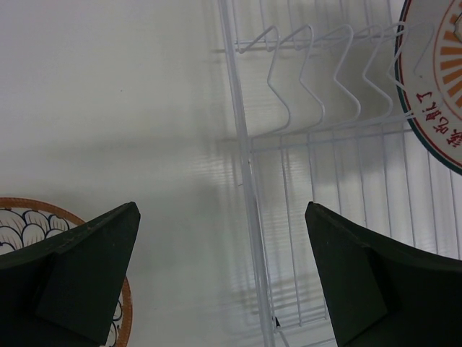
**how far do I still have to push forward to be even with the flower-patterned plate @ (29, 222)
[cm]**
The flower-patterned plate @ (29, 222) is 5.0 cm ahead.

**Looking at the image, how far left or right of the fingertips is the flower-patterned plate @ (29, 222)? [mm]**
I'd say 178 mm left.

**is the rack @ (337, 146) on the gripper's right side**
yes

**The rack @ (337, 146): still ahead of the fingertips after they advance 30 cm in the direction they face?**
no

